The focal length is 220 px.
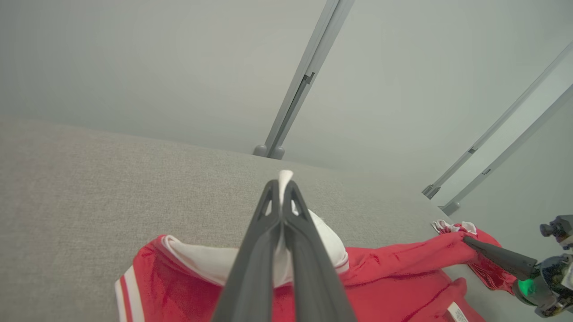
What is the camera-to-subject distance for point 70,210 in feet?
0.64

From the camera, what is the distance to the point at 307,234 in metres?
0.07

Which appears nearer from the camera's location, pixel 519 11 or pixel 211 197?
pixel 211 197

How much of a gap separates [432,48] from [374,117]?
0.906 feet

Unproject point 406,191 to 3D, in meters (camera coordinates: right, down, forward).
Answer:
(0.336, 0.060, 0.612)

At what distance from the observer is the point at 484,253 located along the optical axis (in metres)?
0.31

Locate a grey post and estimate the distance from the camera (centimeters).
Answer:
(295, 93), 66.7 centimeters

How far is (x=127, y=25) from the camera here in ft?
1.43

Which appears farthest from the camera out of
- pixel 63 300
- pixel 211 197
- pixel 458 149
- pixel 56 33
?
pixel 458 149

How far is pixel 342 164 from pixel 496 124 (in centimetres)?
82.9

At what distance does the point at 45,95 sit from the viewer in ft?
1.50

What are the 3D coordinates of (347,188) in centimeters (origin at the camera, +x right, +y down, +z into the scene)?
(12.7, 3.9, 46.6)

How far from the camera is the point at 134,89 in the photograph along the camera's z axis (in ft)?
1.68

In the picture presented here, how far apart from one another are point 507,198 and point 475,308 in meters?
1.10

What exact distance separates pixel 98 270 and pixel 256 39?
0.55m

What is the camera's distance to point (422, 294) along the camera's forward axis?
0.29m

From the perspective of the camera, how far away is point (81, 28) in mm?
412

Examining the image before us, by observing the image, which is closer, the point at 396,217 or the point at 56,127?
the point at 56,127
